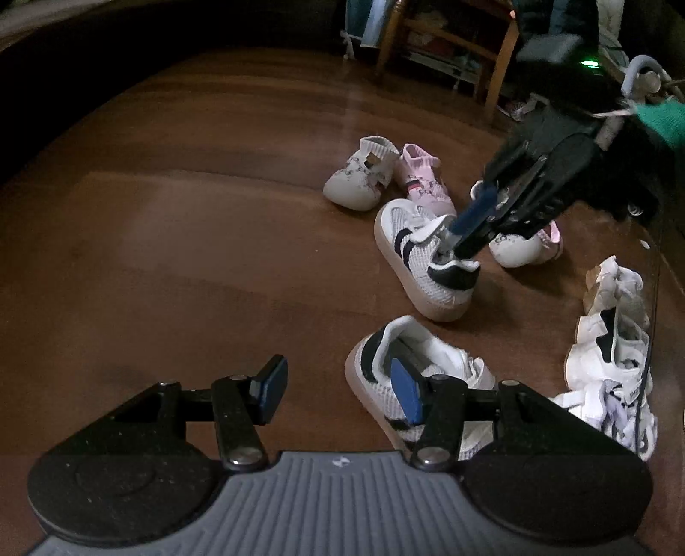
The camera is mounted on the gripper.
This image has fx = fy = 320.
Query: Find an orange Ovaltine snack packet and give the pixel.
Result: Not visible
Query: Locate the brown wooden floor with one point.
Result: (171, 213)
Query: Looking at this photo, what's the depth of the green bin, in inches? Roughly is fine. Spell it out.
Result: Green bin not found
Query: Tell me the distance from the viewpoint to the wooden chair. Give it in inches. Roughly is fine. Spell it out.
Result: Twenty-eight inches
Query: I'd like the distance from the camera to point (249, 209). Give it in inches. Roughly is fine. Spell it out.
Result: Fourteen inches
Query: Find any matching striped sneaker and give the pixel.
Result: (378, 378)
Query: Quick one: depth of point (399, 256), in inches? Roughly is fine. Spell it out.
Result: Twelve inches
